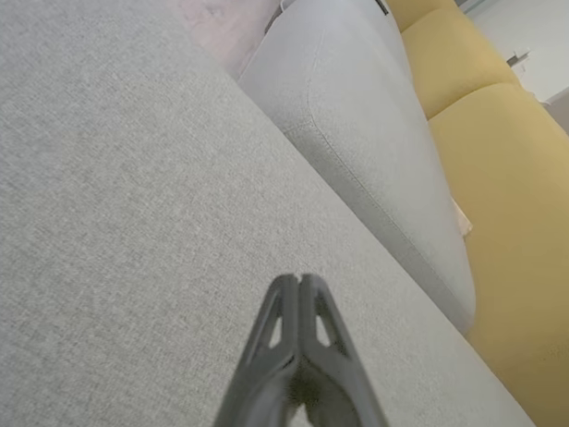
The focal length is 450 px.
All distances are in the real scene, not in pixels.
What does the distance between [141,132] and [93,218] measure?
72mm

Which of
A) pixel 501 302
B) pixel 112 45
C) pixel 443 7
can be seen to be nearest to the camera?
pixel 112 45

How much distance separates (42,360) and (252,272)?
12.6cm

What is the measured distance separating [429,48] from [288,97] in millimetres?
1768

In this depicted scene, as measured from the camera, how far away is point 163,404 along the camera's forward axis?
173 mm

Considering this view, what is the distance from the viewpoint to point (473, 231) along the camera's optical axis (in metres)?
1.092

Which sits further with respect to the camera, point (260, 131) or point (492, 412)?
point (492, 412)

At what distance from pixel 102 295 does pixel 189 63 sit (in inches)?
8.96

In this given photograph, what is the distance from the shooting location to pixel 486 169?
1241 mm

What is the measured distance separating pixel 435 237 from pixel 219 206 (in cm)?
59.6

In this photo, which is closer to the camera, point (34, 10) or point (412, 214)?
point (34, 10)

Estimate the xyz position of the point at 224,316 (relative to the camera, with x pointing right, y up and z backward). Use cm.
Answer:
(-3.0, -5.1, -22.1)

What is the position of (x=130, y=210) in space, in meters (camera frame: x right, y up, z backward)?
(-0.071, 0.001, -0.211)

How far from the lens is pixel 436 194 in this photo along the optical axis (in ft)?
3.026

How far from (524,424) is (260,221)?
0.535 metres

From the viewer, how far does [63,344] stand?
0.156m

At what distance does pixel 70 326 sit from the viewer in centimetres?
16.2

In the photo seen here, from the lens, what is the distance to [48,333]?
15.4 cm

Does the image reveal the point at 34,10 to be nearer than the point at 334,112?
Yes

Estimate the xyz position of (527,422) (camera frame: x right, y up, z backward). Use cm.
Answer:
(36.1, -31.0, -63.0)

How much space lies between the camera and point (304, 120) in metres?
0.656

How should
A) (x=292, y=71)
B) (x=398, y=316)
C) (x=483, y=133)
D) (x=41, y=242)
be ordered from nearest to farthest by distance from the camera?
1. (x=41, y=242)
2. (x=398, y=316)
3. (x=292, y=71)
4. (x=483, y=133)

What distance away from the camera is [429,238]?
76.4cm
